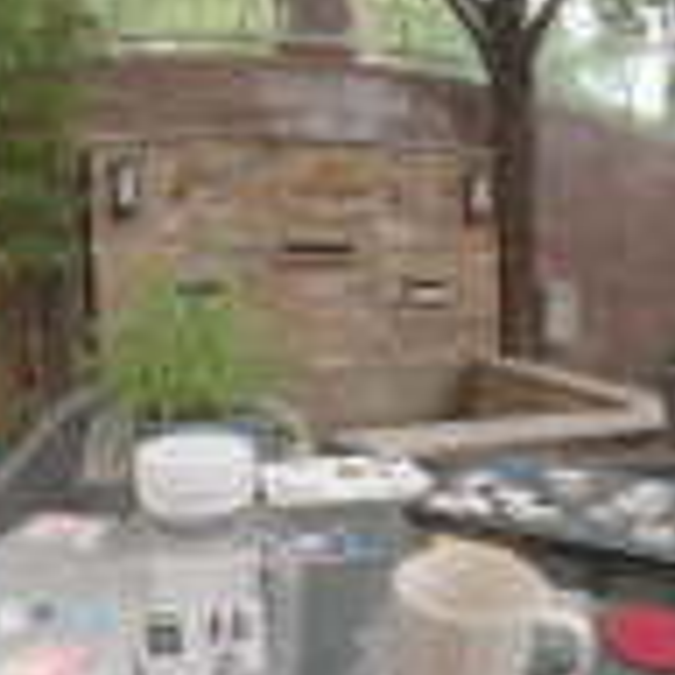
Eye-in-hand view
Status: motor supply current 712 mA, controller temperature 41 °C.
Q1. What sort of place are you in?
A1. An outdoor patio or courtyard

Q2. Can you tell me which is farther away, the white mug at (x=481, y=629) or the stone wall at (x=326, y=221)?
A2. Farther: the stone wall

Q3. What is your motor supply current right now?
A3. My motor supply current is 712 mA.

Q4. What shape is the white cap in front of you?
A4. Round, like a short cylinder

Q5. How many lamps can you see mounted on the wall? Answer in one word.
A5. Two

